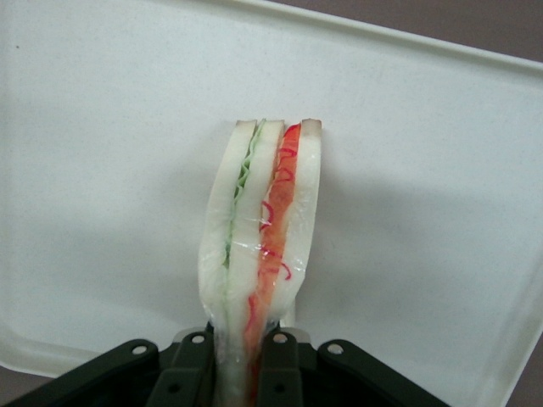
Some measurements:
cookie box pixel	can't see any cookie box
farther target (the sandwich at (260, 236), the surface at (411, 13))	surface at (411, 13)
